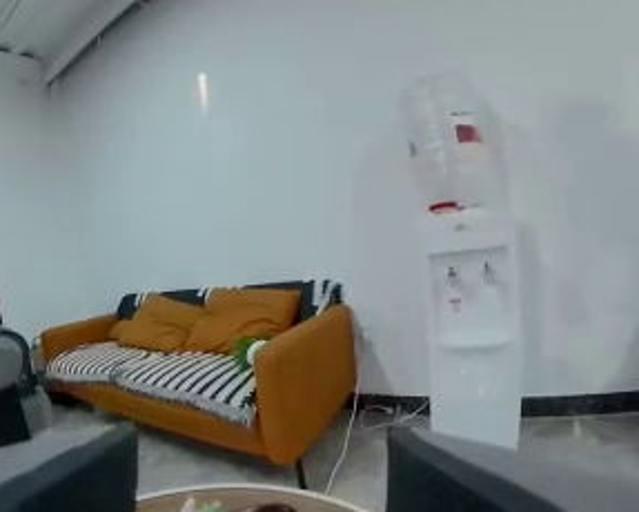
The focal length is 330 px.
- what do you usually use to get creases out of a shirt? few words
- An iron or a steamer
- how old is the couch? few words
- Can't tell from the photo.
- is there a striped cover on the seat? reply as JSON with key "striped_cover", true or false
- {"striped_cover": true}
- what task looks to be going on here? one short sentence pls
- No clear task is visible; the view just shows a lounge area with nothing being handled.
- Which is farther out, the spot at (210, 141) or the orange sofa at (201, 355)? Answer in a sentence.
- Measured from the camera, the farther of the spot at (210, 141) and the orange sofa at (201, 355) is the spot at (210, 141).
